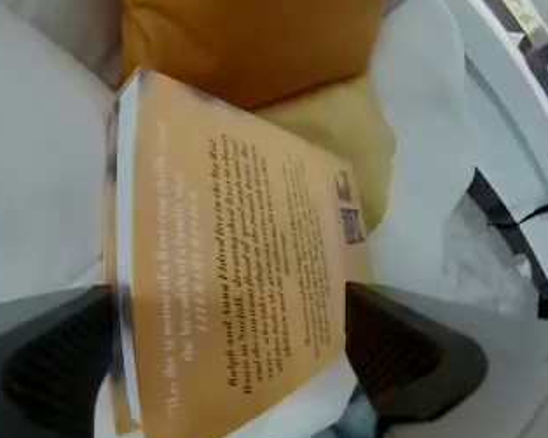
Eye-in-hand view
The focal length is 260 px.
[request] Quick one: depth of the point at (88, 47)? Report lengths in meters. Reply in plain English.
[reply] The range from the camera to the point at (88, 47) is 0.148 m.
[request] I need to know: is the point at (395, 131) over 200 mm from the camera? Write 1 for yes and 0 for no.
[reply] 1
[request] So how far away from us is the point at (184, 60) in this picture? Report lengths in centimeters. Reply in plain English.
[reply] The depth of the point at (184, 60) is 16.2 cm.
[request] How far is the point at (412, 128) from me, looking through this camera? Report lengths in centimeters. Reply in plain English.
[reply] The distance from the camera to the point at (412, 128) is 38.8 cm.
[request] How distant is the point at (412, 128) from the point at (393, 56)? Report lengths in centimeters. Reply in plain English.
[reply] The 3D distance between the point at (393, 56) and the point at (412, 128) comes to 13.1 cm.
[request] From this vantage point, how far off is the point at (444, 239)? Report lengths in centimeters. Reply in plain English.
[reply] From the lens, the point at (444, 239) is about 80.7 cm away.
